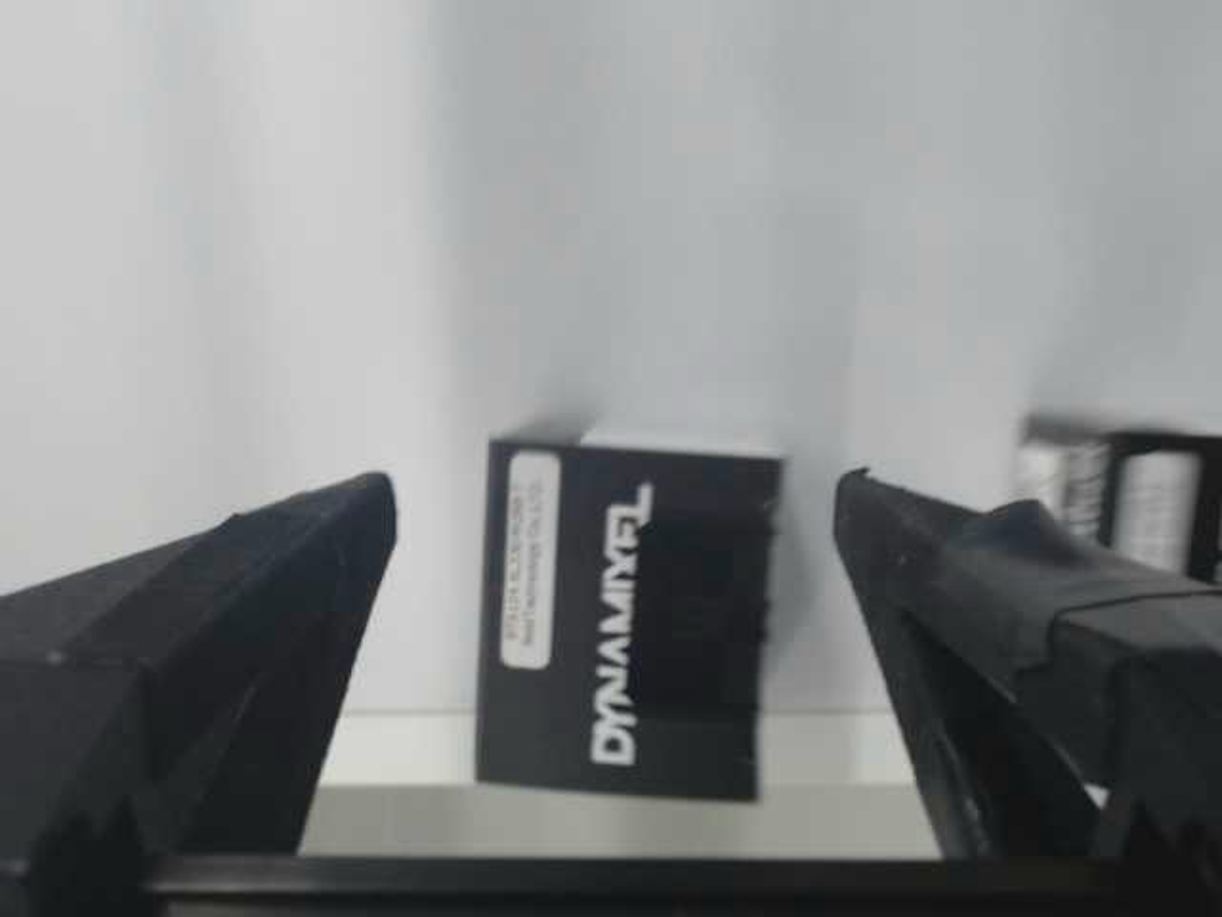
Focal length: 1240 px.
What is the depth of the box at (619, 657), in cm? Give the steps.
Real size ≈ 5.7 cm
Edges: (608, 792), (636, 449)
Apparent size = sqrt((636 - 608)^2 + (792 - 449)^2) = 344 px
Depth = focal length * real size / apparent size = 1240 * 5.7 / 344 = 20.5 cm
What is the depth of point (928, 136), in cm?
23.9
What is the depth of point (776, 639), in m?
0.254
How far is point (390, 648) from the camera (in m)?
0.260
